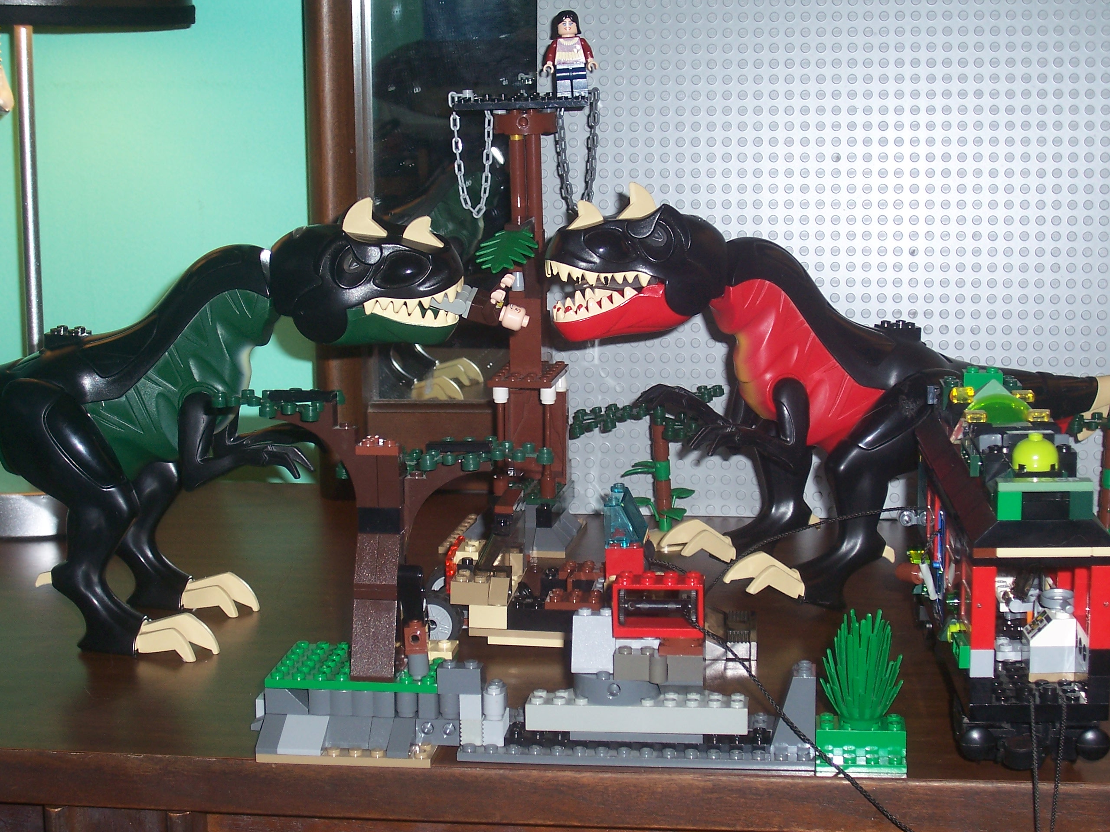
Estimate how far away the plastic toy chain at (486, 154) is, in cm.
104.4
